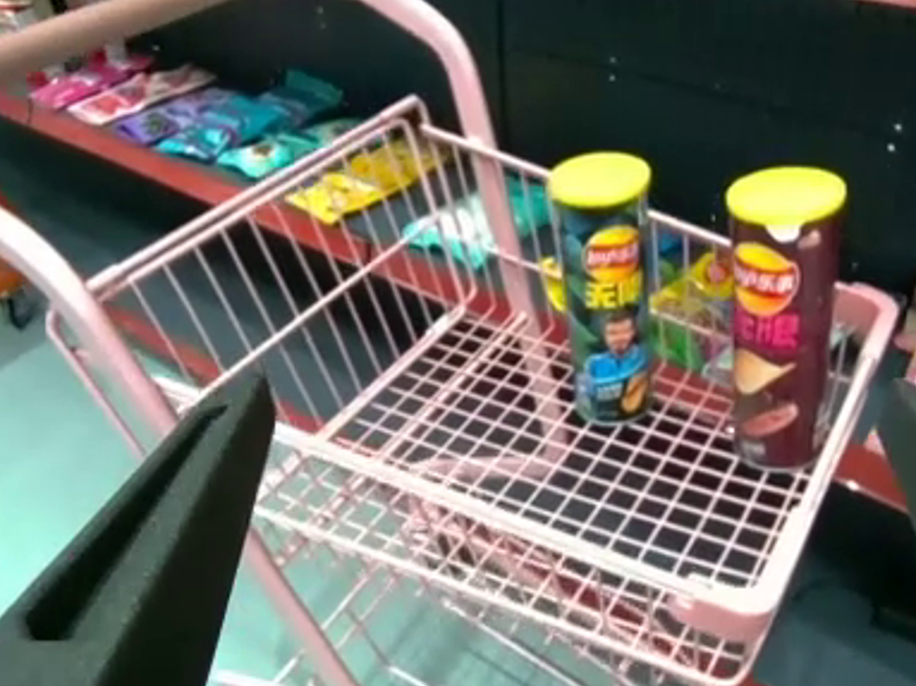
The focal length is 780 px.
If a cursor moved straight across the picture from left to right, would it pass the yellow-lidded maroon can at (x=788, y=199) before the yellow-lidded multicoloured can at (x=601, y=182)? No.
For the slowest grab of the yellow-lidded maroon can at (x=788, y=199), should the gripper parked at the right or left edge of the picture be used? Left.
